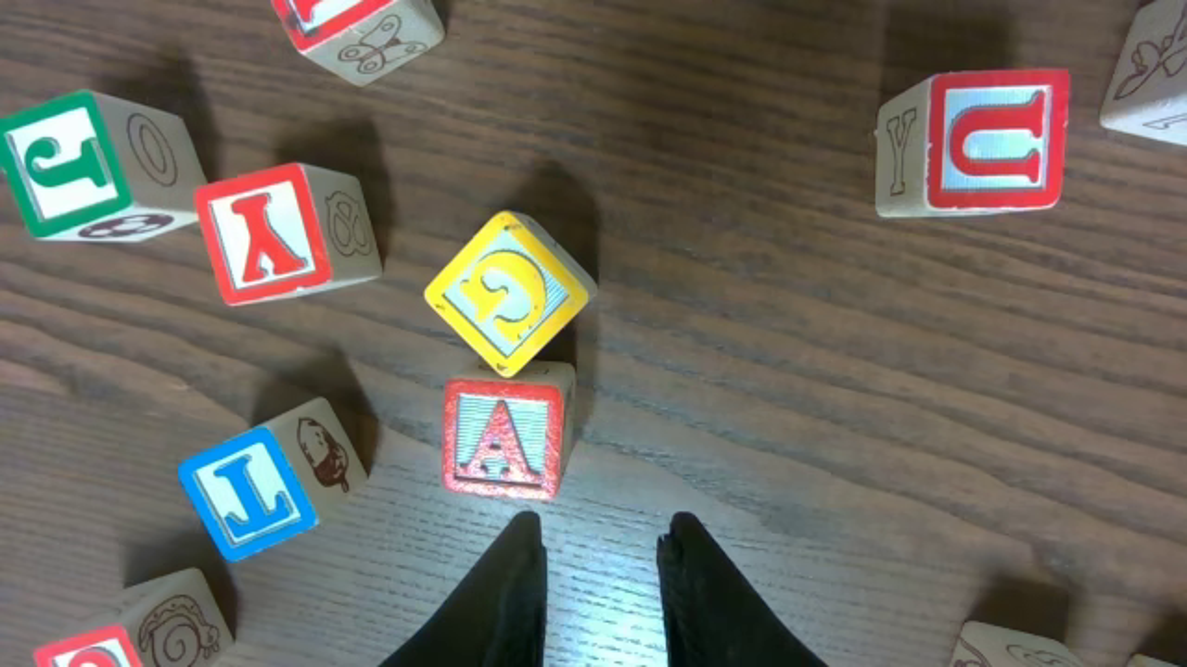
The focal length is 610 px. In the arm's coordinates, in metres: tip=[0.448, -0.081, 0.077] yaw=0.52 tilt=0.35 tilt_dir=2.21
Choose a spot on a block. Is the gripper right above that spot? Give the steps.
Block: pixel (101, 165)
Where the gripper would land: (607, 416)
Error right in the image: about -0.124 m
Error up in the image: about 0.069 m
Image right, in the arm's axes = (cos(yaw), sin(yaw)) = (cos(0.52), sin(0.52)) = (0.868, 0.497)
Image up, in the arm's axes = (-sin(yaw), cos(yaw)) = (-0.497, 0.868)
Move = error right * image right + error up * image up = -0.124 * (0.868, 0.497) + 0.069 * (-0.497, 0.868) = (-0.142, -0.002) m
Goal = tip + move = (0.448, -0.081) + (-0.142, -0.002) = (0.306, -0.083) m
Distance to move = sqrt((-0.142)^2 + (-0.002)^2) = 0.142 m
Lined up (within 0.02 m)? 0.142 >= 0.02, so no
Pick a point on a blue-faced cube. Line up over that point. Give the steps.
Blue-faced cube: pixel (266, 482)
Where the gripper would land: (607, 416)
Error right in the image: about -0.088 m
Error up in the image: about -0.012 m
Image right, in the arm's axes = (cos(yaw), sin(yaw)) = (cos(0.52), sin(0.52)) = (0.868, 0.497)
Image up, in the arm's axes = (-sin(yaw), cos(yaw)) = (-0.497, 0.868)
Move = error right * image right + error up * image up = -0.088 * (0.868, 0.497) + (-0.012) * (-0.497, 0.868) = (-0.070, -0.054) m
Goal = tip + move = (0.448, -0.081) + (-0.070, -0.054) = (0.378, -0.135) m
Distance to move = sqrt((-0.070)^2 + (-0.054)^2) = 0.088 m
Already lined up (within 0.02 m)? 0.088 >= 0.02, so no
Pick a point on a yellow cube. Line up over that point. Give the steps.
Yellow cube: pixel (512, 288)
Where the gripper would land: (607, 416)
Error right in the image: about -0.022 m
Error up in the image: about 0.039 m
Image right, in the arm's axes = (cos(yaw), sin(yaw)) = (cos(0.52), sin(0.52)) = (0.868, 0.497)
Image up, in the arm's axes = (-sin(yaw), cos(yaw)) = (-0.497, 0.868)
Move = error right * image right + error up * image up = -0.022 * (0.868, 0.497) + 0.039 * (-0.497, 0.868) = (-0.038, 0.023) m
Goal = tip + move = (0.448, -0.081) + (-0.038, 0.023) = (0.410, -0.058) m
Distance to move = sqrt((-0.038)^2 + 0.023^2) = 0.044 m
Already lined up (within 0.02 m)? 0.044 >= 0.02, so no
